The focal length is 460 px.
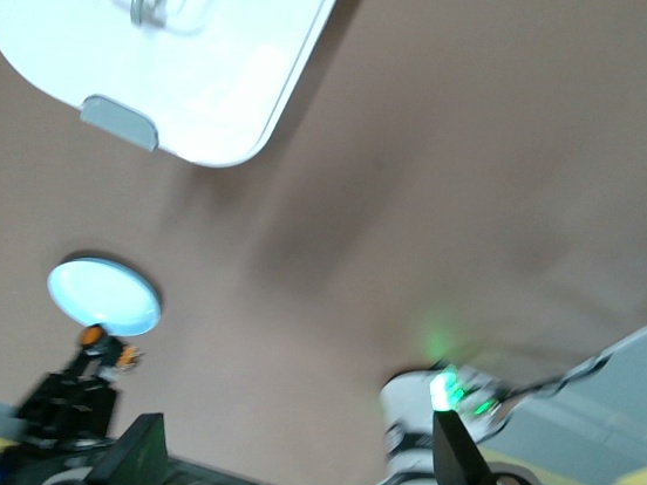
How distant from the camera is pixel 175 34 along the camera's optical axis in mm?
343

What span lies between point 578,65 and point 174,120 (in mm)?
410

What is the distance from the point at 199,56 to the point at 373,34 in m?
0.20

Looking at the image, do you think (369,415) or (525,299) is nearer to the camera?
(525,299)

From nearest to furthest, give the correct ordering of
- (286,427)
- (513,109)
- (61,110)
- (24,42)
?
(24,42)
(513,109)
(61,110)
(286,427)

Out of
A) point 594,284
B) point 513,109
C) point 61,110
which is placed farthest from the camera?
point 594,284

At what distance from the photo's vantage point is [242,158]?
408 millimetres

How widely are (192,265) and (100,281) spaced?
17.8 centimetres

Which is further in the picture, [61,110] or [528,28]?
[61,110]

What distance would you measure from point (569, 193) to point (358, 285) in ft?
1.04

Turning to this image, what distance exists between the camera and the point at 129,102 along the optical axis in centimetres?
38.1

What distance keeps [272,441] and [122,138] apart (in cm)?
78.6

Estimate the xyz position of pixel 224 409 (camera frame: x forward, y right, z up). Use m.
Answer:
(0.990, -0.218, -0.369)

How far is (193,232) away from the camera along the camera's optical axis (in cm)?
67.1

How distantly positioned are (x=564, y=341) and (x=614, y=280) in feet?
0.48

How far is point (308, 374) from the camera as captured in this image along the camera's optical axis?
2.858 feet

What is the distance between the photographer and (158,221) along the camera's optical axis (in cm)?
66.5

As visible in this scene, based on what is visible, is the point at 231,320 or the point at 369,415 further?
the point at 369,415

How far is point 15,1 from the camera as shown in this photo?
34.0 cm

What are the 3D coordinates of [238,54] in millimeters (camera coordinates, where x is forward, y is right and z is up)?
(348, -65, 143)

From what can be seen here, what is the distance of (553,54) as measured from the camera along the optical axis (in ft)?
1.53

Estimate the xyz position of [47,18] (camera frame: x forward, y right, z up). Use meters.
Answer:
(0.345, -0.207, 0.168)

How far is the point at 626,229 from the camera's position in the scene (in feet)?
1.92
